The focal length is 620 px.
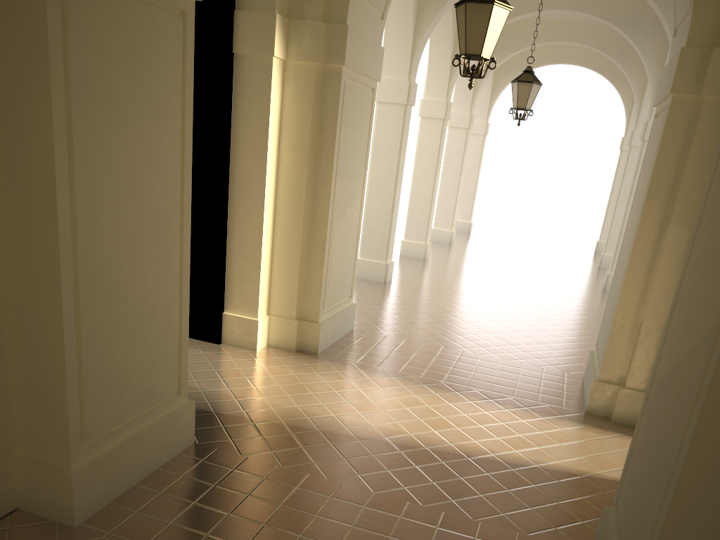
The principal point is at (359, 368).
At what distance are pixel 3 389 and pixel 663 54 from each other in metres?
15.1

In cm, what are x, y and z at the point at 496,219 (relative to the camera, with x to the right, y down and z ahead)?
(684, -750, 3094)

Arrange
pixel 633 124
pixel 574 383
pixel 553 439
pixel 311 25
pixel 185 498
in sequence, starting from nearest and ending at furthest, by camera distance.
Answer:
1. pixel 185 498
2. pixel 553 439
3. pixel 311 25
4. pixel 574 383
5. pixel 633 124

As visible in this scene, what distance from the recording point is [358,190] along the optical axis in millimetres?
8716

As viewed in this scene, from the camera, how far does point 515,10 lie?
1438cm

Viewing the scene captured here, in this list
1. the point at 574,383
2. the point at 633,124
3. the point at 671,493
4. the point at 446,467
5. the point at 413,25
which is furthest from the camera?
the point at 633,124

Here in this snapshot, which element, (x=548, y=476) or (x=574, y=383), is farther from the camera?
(x=574, y=383)

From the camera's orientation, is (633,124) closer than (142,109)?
No

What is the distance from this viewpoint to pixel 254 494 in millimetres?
4963

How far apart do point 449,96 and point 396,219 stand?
4616 millimetres

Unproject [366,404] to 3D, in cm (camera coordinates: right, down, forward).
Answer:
(8, 41, 694)

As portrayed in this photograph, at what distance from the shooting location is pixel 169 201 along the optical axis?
463 cm

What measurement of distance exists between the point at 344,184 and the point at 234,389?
3.17 metres

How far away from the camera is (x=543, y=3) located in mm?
14150

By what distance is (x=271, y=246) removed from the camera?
26.4 feet

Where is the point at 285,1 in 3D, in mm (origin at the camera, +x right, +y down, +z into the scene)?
(-857, -4193, 7044)

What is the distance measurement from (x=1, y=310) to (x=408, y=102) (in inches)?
393

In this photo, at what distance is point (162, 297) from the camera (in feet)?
15.8

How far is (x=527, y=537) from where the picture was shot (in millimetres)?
4831

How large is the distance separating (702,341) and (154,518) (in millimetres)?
3735

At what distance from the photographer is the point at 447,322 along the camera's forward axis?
10.8 m

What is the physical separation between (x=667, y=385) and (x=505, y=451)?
2.76 metres
